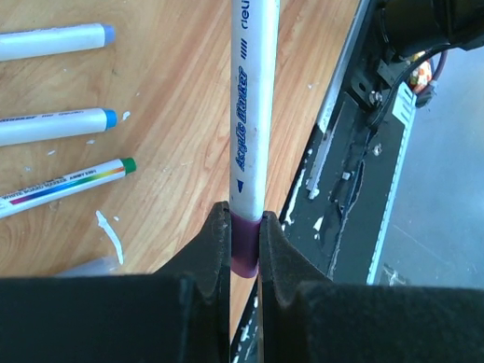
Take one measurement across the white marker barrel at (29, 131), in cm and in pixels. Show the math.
Real size ≈ 1.2 cm
Endpoints: (28, 116), (31, 141)
Apparent size = √((31 - 28)² + (141 - 116)²) = 25 px
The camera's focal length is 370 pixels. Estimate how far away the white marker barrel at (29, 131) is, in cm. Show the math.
Depth = focal length × real size / apparent size = 370 × 1.2 / 25 = 17.8 cm
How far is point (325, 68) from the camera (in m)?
0.330
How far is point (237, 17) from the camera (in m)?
0.096
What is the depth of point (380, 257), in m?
0.361
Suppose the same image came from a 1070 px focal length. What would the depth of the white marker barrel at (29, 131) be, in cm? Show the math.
Depth = focal length × real size / apparent size = 1070 × 1.2 / 25 = 51.4 cm
